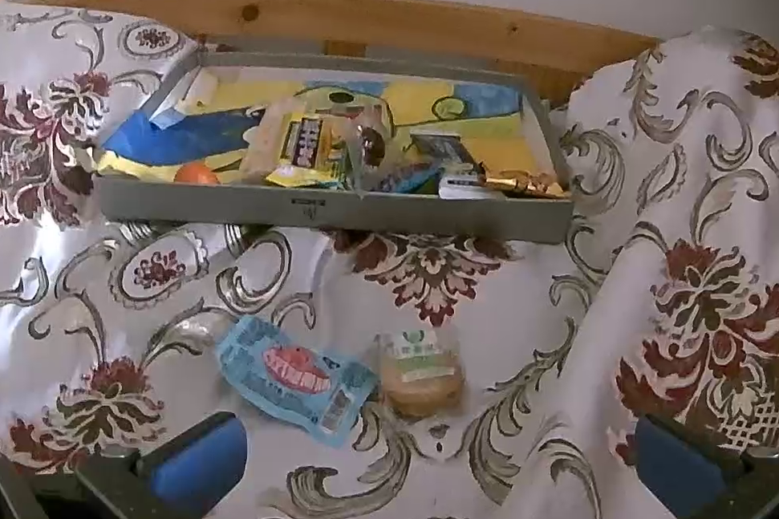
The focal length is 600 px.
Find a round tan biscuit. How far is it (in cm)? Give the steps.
Location: (422, 375)
Edges: (379, 378), (462, 368)
Apparent span = sqrt((462 - 379)**2 + (378 - 368)**2) = 84 px
Real span ~ 4.7 cm
Distance from the camera = focal length * real span / apparent span = 600 * 4.7 / 84 = 33.6 cm
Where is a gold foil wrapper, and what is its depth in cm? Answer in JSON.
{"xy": [526, 184], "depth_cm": 40.0}
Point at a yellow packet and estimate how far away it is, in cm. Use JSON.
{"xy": [309, 153], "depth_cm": 41.7}
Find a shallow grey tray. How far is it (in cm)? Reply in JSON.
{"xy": [337, 209], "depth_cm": 40.2}
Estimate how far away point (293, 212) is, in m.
0.402
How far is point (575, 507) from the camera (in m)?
0.242
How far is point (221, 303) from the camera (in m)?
0.358
